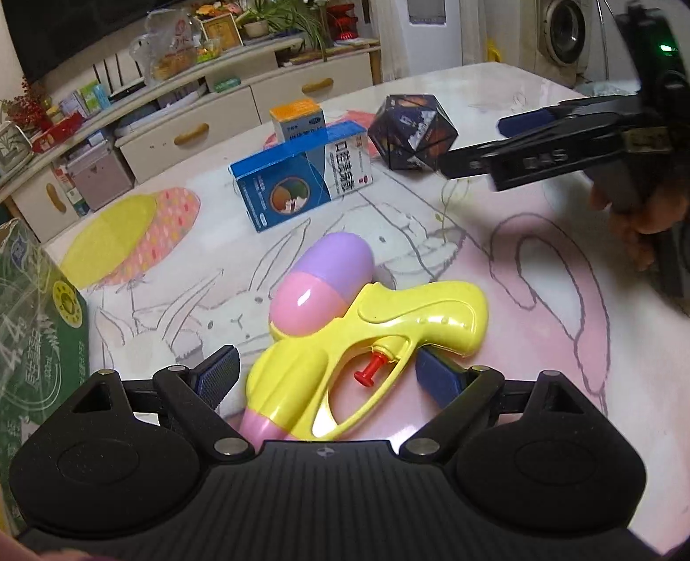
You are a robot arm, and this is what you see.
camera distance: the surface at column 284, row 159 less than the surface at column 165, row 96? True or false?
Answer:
True.
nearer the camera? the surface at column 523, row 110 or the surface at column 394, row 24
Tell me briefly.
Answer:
That's the surface at column 523, row 110.
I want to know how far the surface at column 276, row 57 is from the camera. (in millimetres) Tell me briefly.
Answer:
Close to 1030 mm.
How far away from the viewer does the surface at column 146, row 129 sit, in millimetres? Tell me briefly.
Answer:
Around 874 mm.
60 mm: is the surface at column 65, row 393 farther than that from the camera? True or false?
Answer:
True.
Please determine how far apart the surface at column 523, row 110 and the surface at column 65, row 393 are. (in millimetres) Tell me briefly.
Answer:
Somewhere around 496 mm.
